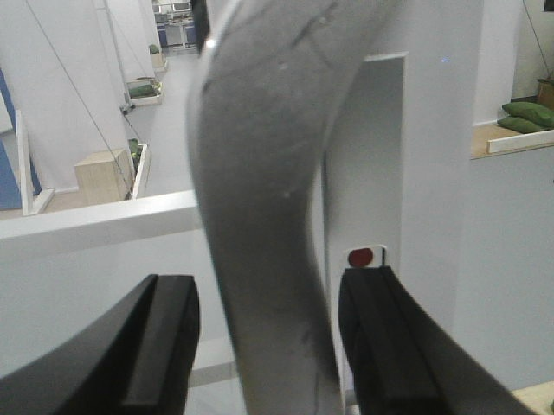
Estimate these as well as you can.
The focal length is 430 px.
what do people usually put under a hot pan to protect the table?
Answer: a trivet
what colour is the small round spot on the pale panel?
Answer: dark red
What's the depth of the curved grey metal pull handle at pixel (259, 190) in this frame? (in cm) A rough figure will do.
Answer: Close to 8 centimetres.
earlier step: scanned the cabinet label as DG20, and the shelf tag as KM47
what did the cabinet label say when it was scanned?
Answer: DG20
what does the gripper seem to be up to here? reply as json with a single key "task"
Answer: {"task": "reaching for a curved handle, probably to pull something open"}
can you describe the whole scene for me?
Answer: a big curved grey handle fills the middle of the view, with two dark, blurry gripper fingers on either side at the bottom. behind it are pale grey and white panels, one with a small round red spot. further back there are some green cushion-like things and a light wooden box.
